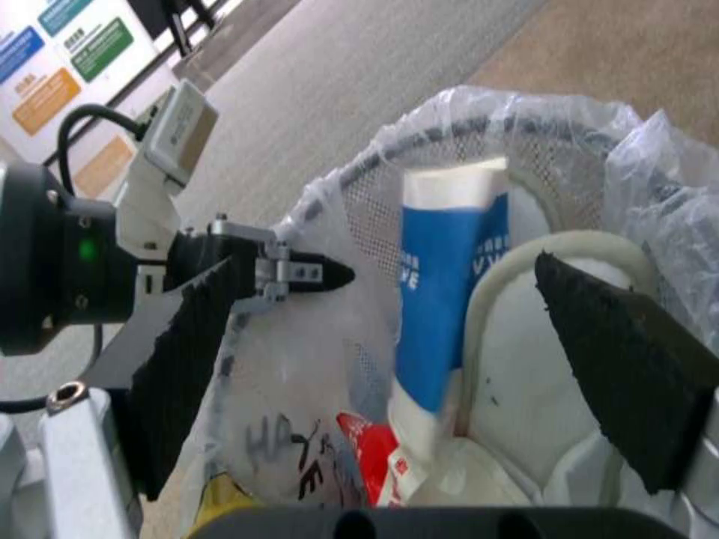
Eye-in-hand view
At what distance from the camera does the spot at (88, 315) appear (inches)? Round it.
7 inches

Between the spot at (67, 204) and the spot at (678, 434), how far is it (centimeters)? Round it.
23 centimeters

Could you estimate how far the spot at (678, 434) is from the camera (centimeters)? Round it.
7 centimeters

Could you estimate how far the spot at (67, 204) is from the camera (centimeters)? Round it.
17 centimeters

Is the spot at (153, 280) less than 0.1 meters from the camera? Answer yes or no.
No

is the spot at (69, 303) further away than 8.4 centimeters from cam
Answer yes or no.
Yes

